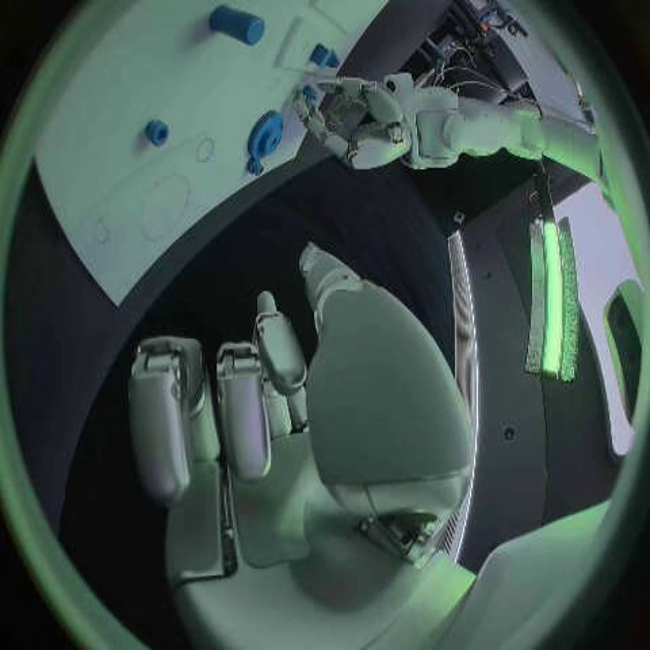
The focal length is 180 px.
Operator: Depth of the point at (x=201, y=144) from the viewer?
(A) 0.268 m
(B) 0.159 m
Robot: (B)
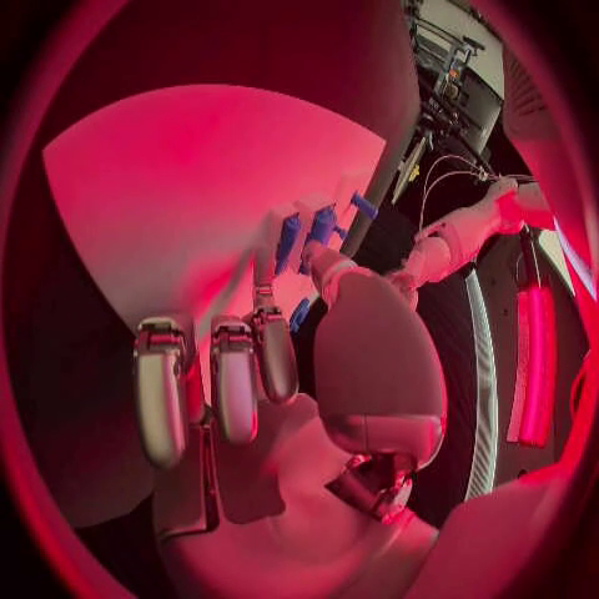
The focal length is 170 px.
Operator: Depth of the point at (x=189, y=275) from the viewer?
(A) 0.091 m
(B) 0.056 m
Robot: (A)
